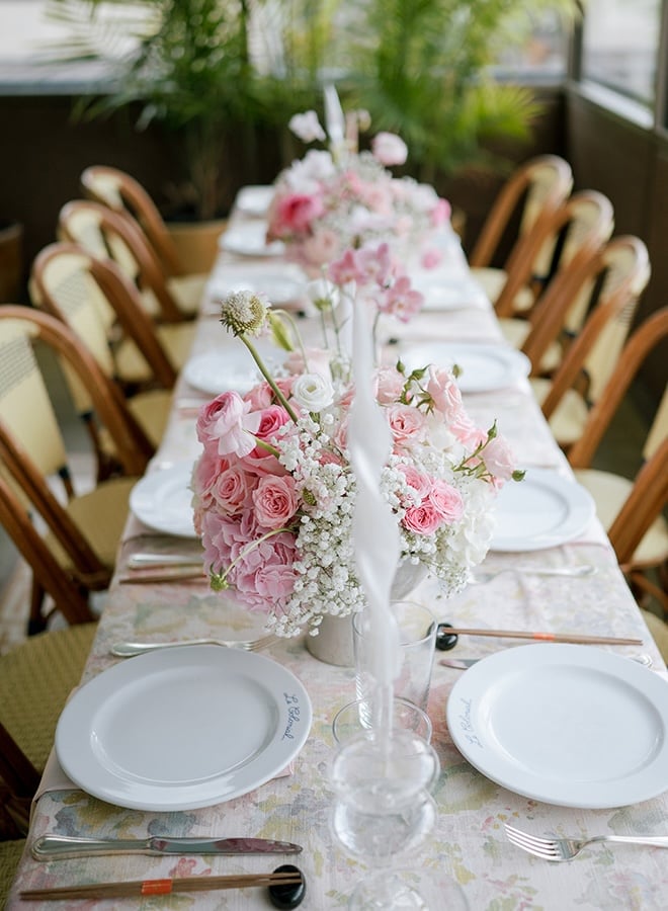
Q1. Could you tell me how long the silver fork at pixel (185, 642) is in the real world, in cm?
A1. 19cm

Q2. Would you mind estimating how wide the floral centerpiece at pixel (314, 476) is, in cm?
A2. 34cm

Q3. What's the physical length of the silver knife at pixel (155, 847), in cm?
A3. 26cm

Q4. The white ceramic vase at pixel (342, 626): how long, in cm?
A4. 16cm

Q5. Grasp planning: width of the silver knife at pixel (155, 847), in cm?
A5. 2cm

Q6. how long the white dinner plate at pixel (183, 727) is, in cm?
A6. 27cm

Q7. Give me the depth of the silver fork at pixel (185, 642). (in cm)
A7. 189cm

